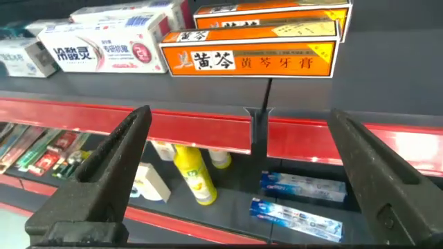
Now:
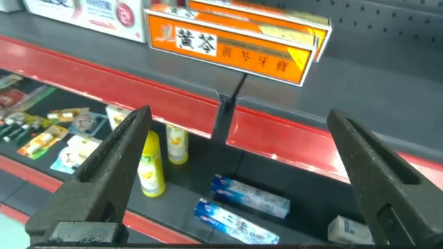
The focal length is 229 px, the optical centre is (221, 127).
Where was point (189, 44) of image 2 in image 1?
[207, 64]
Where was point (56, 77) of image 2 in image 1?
[98, 125]
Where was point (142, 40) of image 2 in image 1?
[163, 70]
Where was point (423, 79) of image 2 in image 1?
out of view
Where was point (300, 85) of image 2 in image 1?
[331, 76]
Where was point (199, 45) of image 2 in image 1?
[216, 63]
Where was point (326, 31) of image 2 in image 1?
[346, 8]
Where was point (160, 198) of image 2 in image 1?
[214, 205]
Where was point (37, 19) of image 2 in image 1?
[70, 76]
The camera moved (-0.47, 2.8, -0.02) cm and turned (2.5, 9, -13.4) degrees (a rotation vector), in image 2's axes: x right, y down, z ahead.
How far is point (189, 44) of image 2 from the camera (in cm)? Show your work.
Match in image 1: (207, 64)
Lens distortion: small
With the camera's turn undone = (207, 64) rotated by (-2.5, -9, 13.4) degrees = (185, 68)
Shift in y = 68 - 44 = 24 px
Pixels from centre = 68 - 127 = -59 px
Depth = (focal length * move down - pixels from centre * move ahead) / shift = (229 * 2.8 - (-59) * (-0.02)) / 24 = (641.2 - 1.18) / 24 = 640.02 / 24 = 26.7 cm
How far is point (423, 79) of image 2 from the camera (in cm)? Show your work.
Match in image 1: out of view, so can't triangulate
Estimated depth ~ 30.0 cm
